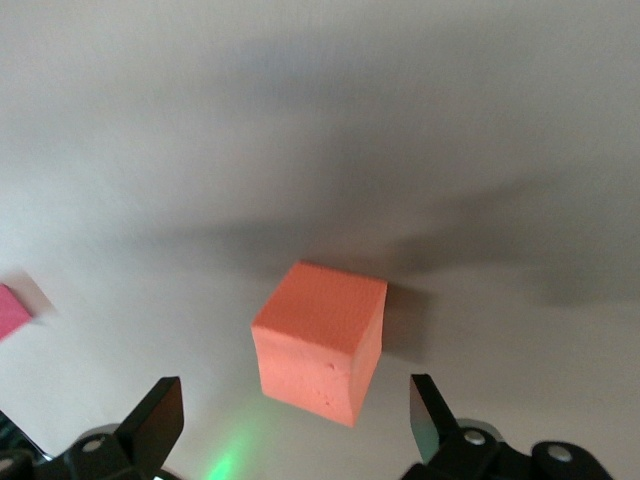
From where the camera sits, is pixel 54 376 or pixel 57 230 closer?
pixel 57 230

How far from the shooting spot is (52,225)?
342 millimetres

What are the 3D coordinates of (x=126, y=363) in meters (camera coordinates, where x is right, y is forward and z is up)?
(-0.221, 0.434, -0.138)

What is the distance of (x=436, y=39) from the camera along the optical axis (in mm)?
165

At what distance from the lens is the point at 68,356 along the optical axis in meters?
0.485

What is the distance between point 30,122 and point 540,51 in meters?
0.331

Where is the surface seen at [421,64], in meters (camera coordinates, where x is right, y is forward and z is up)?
(0.044, 0.172, 0.079)

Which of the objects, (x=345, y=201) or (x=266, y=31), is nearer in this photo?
(x=266, y=31)

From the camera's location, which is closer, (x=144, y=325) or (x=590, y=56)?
(x=590, y=56)

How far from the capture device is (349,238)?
229 millimetres

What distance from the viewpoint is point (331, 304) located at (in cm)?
21.5

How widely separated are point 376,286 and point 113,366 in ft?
1.244

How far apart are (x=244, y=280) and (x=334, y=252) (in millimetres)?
79

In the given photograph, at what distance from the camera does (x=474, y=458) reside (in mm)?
96

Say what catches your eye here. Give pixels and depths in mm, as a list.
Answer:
- orange block (320,340): 193 mm

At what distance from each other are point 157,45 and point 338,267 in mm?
164

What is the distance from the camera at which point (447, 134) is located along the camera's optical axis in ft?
0.596

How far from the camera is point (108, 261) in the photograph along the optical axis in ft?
1.108
